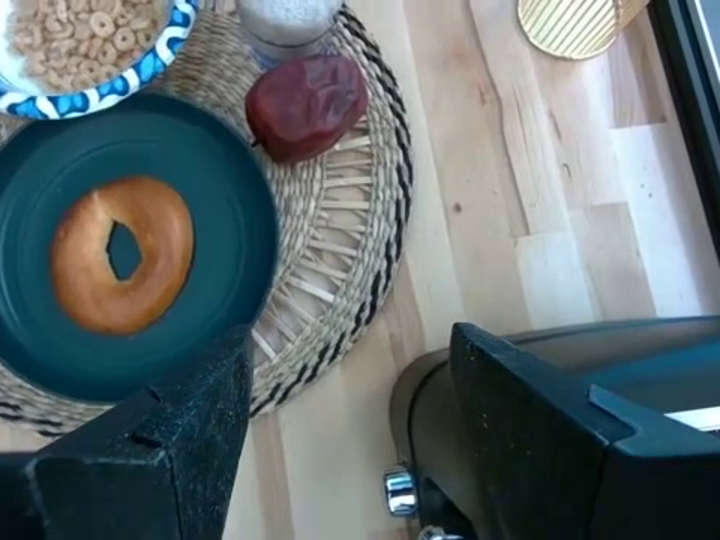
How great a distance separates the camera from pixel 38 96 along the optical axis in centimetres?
28.4

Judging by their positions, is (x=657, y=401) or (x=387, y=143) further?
(x=387, y=143)

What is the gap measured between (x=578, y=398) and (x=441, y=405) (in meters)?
0.166

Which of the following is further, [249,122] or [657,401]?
[249,122]

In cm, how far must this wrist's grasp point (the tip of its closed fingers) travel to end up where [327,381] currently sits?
21.8

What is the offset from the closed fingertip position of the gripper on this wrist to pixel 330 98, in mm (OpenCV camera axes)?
(-19, -122, 184)

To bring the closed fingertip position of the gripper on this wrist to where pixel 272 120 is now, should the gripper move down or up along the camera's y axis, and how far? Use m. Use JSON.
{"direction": "up", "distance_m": 0.107}

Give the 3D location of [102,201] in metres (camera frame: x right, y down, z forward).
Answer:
(-0.169, -0.045, 0.306)

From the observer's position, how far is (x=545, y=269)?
0.349 metres

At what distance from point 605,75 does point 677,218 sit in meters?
0.117

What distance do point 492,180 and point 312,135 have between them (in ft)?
0.455

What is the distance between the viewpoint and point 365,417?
0.319m

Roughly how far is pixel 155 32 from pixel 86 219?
140 millimetres

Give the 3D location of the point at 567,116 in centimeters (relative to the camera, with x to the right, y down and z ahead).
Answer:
(15.1, -11.3, 37.1)

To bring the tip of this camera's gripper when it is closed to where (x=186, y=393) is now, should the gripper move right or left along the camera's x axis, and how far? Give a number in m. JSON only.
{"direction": "left", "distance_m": 0.026}

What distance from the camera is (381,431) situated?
1.046 feet

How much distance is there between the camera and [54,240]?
0.301 meters

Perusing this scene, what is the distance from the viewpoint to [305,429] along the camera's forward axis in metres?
0.314

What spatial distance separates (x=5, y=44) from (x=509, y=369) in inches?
16.03

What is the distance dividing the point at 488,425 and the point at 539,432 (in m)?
0.017

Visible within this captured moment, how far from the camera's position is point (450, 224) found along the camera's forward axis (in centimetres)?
34.8

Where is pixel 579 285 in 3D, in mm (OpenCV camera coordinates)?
(150, 11, 349)

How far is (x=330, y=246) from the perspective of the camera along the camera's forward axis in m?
0.333

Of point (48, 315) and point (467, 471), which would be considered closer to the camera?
point (467, 471)

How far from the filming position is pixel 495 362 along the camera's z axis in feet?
0.287
